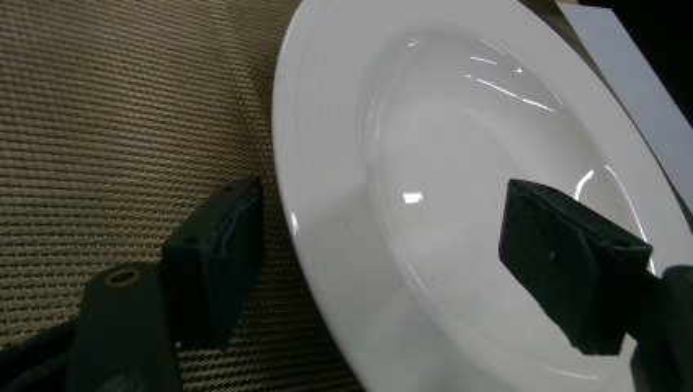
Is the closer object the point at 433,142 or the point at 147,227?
the point at 147,227

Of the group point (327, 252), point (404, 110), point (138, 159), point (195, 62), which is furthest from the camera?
point (404, 110)

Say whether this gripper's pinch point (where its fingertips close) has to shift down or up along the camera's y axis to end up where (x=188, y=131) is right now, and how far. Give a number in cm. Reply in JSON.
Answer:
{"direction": "up", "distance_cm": 2.3}

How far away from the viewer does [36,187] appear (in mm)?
92

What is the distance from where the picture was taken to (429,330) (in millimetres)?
97

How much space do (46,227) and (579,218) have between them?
12.6 cm

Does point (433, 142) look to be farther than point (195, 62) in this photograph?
Yes

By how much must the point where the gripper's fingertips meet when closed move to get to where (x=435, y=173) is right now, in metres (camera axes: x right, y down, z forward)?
(0.029, -0.012, 0.041)

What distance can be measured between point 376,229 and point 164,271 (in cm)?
5.7

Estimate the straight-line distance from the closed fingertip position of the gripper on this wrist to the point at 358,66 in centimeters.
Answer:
4.9

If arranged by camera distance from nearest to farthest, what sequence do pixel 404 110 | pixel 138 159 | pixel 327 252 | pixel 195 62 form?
pixel 327 252 → pixel 138 159 → pixel 195 62 → pixel 404 110

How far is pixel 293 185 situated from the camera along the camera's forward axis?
8.5 cm

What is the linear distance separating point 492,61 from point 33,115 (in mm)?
186

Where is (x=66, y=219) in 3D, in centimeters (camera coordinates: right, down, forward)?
(-7.4, 0.6, 9.2)

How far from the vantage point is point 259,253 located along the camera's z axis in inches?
3.54

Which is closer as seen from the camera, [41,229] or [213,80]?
[41,229]

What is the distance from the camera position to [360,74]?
12.3 centimetres

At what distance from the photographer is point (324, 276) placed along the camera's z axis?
0.080 m

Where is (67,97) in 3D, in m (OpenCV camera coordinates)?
(-0.082, -0.029, 0.104)

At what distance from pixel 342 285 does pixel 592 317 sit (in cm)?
5.0

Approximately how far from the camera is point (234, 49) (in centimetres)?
13.8

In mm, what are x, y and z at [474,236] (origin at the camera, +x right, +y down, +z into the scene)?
(55, 17, 151)

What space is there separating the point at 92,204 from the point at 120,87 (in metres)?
0.040

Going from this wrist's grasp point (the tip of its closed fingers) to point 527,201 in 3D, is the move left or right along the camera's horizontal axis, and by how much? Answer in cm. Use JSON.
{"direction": "right", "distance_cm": 3.3}

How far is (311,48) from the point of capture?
0.352ft

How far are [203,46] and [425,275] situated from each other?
0.387 feet

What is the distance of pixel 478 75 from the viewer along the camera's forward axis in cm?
17.8
